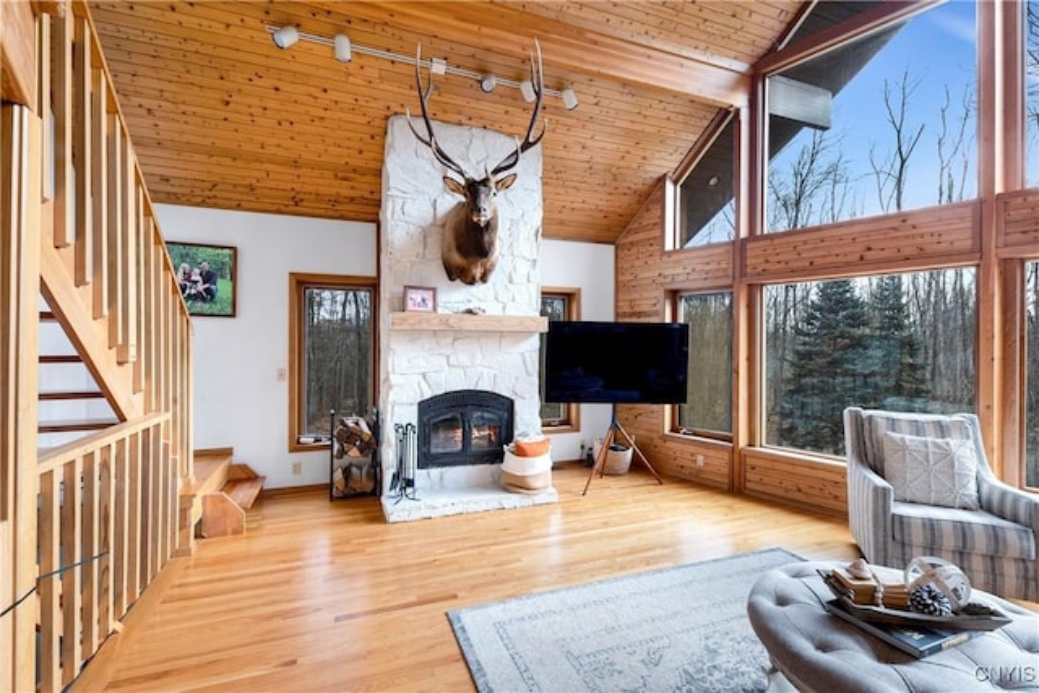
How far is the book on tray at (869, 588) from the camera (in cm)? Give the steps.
Edge pixels: (835, 584), (908, 596)
True span ≈ 24.5 cm
Apparent span = √((908 − 835)² + (596 − 584)²) = 74 px
Focal length ≈ 490 px
Distance from the camera = focal length × true span / apparent span = 490 × 24.5 / 74 = 162.2 cm
